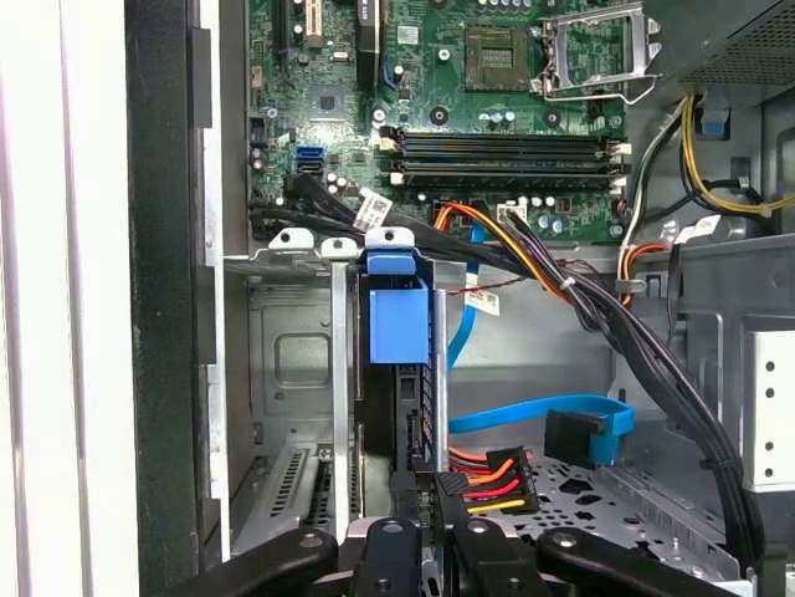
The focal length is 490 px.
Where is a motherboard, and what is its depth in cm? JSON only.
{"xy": [413, 102], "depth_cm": 31.6}
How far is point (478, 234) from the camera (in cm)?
28.3
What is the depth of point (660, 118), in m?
0.338
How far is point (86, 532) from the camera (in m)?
0.326
